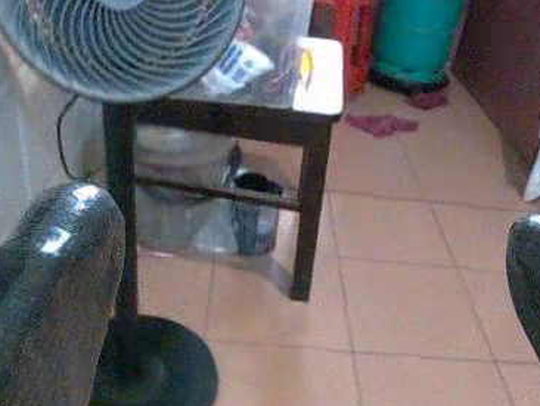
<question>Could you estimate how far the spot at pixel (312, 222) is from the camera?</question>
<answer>1079mm.</answer>
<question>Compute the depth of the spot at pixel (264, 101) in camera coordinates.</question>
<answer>958mm.</answer>
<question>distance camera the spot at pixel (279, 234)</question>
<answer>1323mm.</answer>
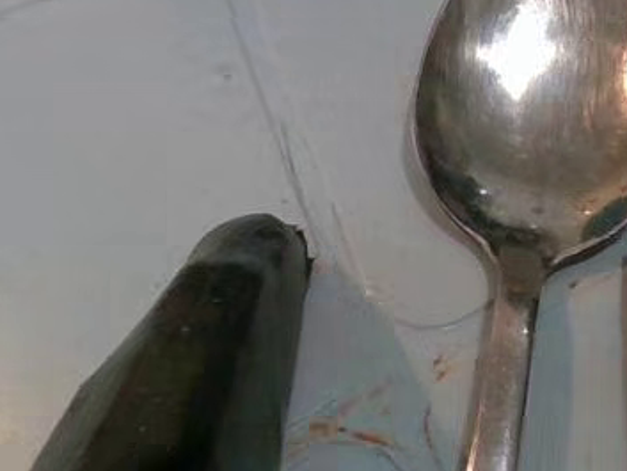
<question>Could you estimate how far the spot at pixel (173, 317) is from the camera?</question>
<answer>73mm.</answer>
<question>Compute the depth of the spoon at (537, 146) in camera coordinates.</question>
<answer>102mm.</answer>
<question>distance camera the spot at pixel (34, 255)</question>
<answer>120mm.</answer>
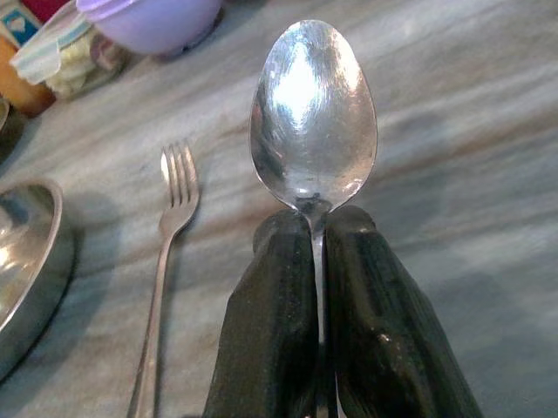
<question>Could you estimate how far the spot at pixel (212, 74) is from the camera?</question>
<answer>295mm.</answer>
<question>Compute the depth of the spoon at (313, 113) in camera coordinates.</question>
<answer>113mm.</answer>
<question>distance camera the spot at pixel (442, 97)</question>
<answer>172mm.</answer>
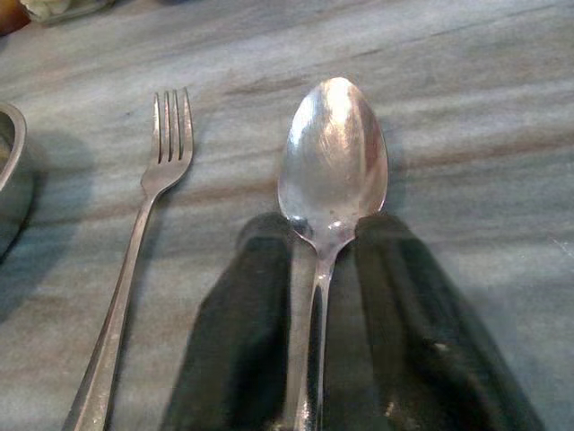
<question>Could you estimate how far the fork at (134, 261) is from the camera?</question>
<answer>144mm.</answer>
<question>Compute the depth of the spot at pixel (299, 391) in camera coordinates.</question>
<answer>97mm.</answer>
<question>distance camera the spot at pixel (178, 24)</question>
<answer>285mm.</answer>
